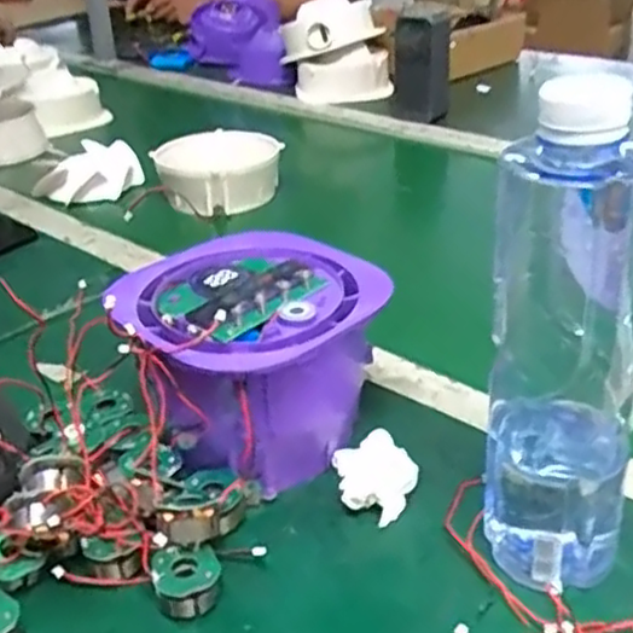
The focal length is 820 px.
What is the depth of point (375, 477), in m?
0.43
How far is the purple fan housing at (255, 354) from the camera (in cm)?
47.5
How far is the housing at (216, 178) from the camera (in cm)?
82.6
